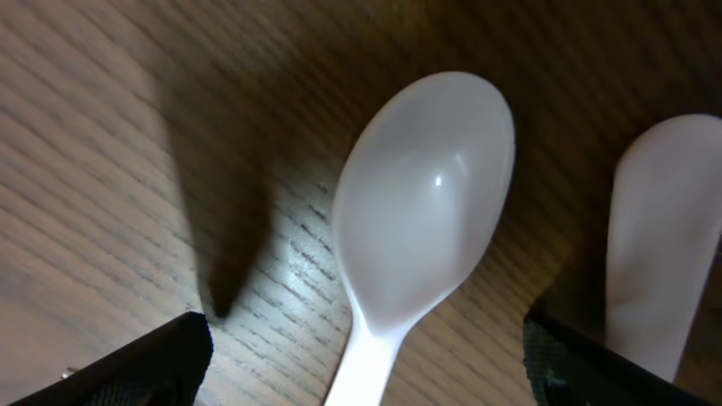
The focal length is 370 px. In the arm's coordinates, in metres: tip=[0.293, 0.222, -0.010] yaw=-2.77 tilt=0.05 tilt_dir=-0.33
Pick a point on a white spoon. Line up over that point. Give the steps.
White spoon: at (423, 193)
Spot straight below the gripper: (360, 333)
Error right in the image ≈ 0.012 m
Error up in the image ≈ 0.040 m
Image right, in the arm's axes = (cos(yaw), sin(yaw)) = (cos(-2.77), sin(-2.77)) = (-0.932, -0.363)
Image up, in the arm's axes = (-sin(yaw), cos(yaw)) = (0.363, -0.932)
Move = error right · image right + error up · image up = 0.012 · (-0.932, -0.363) + 0.040 · (0.363, -0.932) = (0.003, -0.042) m
Goal = tip + move = (0.293, 0.222) + (0.003, -0.042) = (0.296, 0.180) m
Distance to move = √(0.003² + (-0.042)²) = 0.042 m
Lined up already (within 0.02 m)? 0.042 ≥ 0.02, so no
